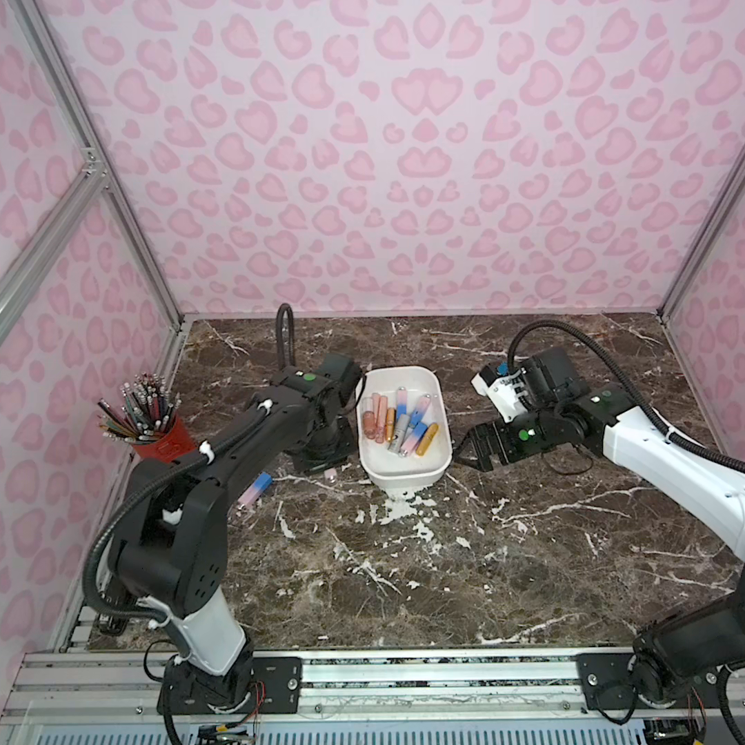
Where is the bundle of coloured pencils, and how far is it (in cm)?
(147, 408), 88.6 cm
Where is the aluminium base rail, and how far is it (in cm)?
(55, 697), 74.8 cm
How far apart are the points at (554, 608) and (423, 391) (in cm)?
45.7
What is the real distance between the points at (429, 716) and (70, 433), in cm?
74.1
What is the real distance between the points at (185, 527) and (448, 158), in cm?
80.3
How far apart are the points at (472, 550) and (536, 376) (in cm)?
36.3
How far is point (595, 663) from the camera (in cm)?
76.7
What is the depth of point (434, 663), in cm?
78.1
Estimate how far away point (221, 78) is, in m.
0.87
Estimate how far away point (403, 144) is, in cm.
96.1
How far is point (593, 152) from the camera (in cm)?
97.7
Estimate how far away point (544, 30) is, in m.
0.83
